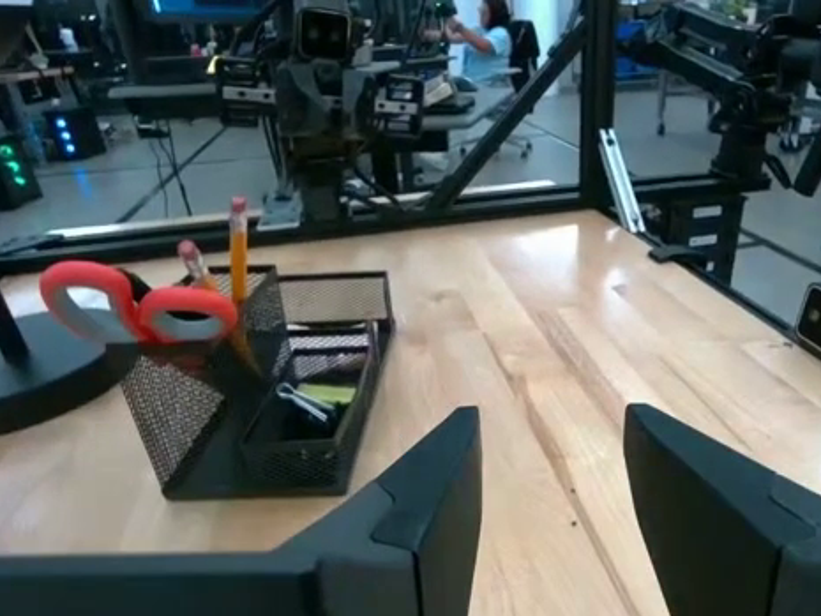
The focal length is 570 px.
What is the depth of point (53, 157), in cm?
462.0
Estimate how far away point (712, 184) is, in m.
0.81
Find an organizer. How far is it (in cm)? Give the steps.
Location: (233, 443)
Edge pixels: (253, 267), (261, 494)
Apparent span = √((261 − 253)² + (494 − 267)²) = 227 px
Actual span ≈ 13.8 cm
Distance = focal length × actual span ÷ apparent span = 570 × 13.8 ÷ 227 = 34.7 cm
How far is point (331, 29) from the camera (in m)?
0.51
